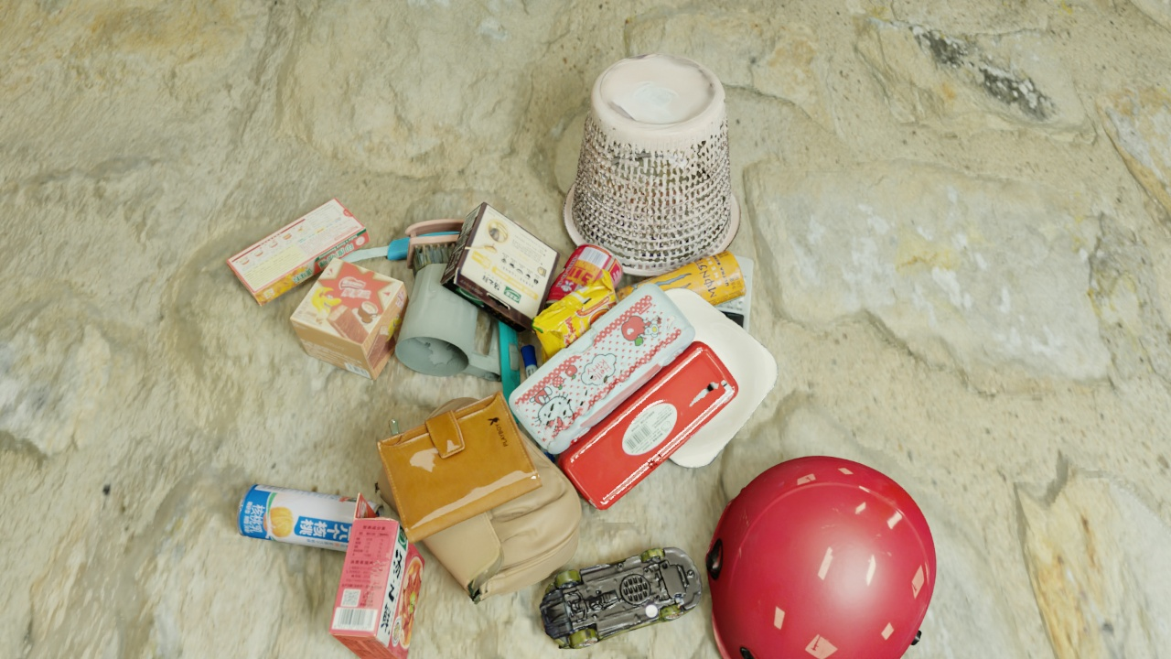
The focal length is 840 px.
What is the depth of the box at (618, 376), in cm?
86.0
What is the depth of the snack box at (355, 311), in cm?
95.3
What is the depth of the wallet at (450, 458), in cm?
78.7
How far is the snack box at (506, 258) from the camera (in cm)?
94.0
